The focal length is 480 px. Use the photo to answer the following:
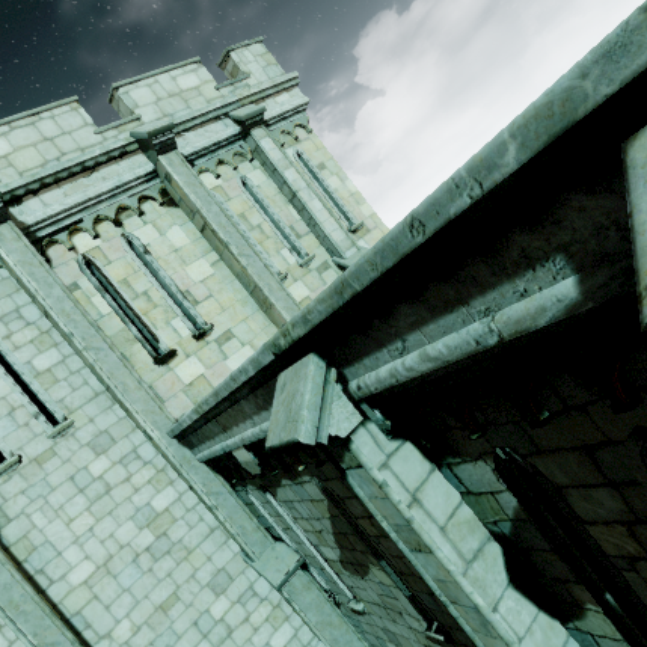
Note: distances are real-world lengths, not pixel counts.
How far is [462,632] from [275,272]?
8.06 m

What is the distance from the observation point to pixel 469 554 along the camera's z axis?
3844 mm

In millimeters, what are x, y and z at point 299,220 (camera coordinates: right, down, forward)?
(-602, -2488, 12126)

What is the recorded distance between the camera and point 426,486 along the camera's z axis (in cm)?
389

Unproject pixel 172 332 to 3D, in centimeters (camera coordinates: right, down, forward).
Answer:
(-306, 21, 974)

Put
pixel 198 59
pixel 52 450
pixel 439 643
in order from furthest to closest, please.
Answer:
pixel 198 59 → pixel 52 450 → pixel 439 643

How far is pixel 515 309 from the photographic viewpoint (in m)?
2.39

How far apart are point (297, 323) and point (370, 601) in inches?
224

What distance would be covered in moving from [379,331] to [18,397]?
24.7ft

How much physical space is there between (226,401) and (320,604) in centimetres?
503

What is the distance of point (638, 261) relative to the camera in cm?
147

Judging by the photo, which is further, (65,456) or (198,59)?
(198,59)

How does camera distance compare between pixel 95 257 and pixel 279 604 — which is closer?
pixel 279 604

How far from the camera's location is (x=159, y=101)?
1119cm

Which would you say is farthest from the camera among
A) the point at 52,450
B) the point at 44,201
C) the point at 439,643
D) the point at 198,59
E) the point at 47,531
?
the point at 198,59

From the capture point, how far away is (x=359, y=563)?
21.4ft

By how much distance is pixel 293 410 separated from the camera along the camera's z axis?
12.1 feet

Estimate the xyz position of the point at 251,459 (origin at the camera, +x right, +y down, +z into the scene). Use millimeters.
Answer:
(-1007, 1896, 6554)

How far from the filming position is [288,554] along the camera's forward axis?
8.37 m

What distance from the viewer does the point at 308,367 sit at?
12.1 ft

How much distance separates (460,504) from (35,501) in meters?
7.12

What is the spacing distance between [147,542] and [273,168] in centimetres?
864

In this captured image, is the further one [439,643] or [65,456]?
[65,456]
